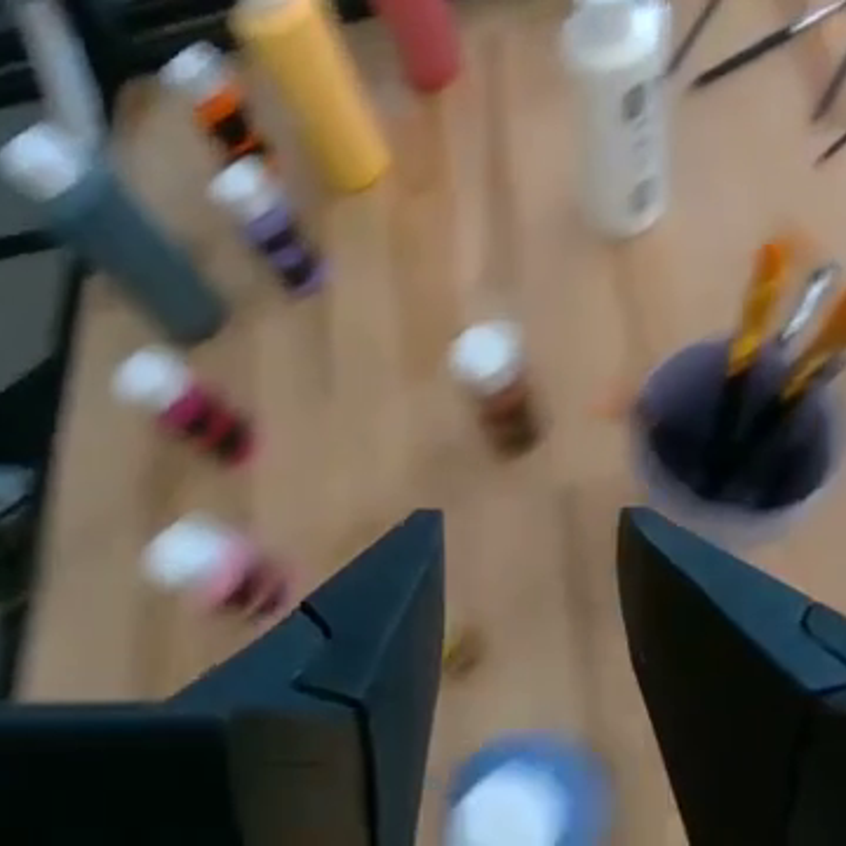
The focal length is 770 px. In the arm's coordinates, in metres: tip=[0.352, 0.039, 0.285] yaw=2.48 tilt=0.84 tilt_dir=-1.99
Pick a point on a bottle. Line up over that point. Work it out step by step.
Bottle: at (633, 156)
Spot straight below the gripper: (652, 713)
Error right in the picture ≈ 0.021 m (as if seen from straight overhead; perspective puts the point's pixel left of the landing spot)
Error up in the picture ≈ 0.275 m
Picture right, in the arm's axes = (cos(yaw), sin(yaw)) = (cos(2.48), sin(2.48)) = (-0.789, 0.614)
Picture up, in the arm's axes = (-sin(yaw), cos(yaw)) = (-0.614, -0.789)
Move = error right × picture right + error up × picture up = 0.021 × (-0.789, 0.614) + 0.275 × (-0.614, -0.789) = (-0.185, -0.204) m
Target = tip + move = (0.352, 0.039) + (-0.185, -0.204) = (0.167, -0.165) m
Distance to move = √((-0.185)² + (-0.204)²) = 0.275 m
Lined up before moving (within 0.02 m)? 0.275 ≥ 0.02, so no
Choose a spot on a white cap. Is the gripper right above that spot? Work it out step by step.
White cap: at (487, 348)
Spot straight below the gripper: (652, 713)
Error right in the picture ≈ -0.054 m
Error up in the picture ≈ 0.149 m
Picture right, in the arm's axes = (cos(yaw), sin(yaw)) = (cos(2.48), sin(2.48)) = (-0.789, 0.614)
Picture up, in the arm's axes = (-sin(yaw), cos(yaw)) = (-0.614, -0.789)
Move = error right × picture right + error up × picture up = -0.054 × (-0.789, 0.614) + 0.149 × (-0.614, -0.789) = (-0.049, -0.151) m
Target = tip + move = (0.352, 0.039) + (-0.049, -0.151) = (0.303, -0.112) m
Distance to move = √((-0.049)² + (-0.151)²) = 0.159 m
Lined up (within 0.02 m)? 0.159 ≥ 0.02, so no
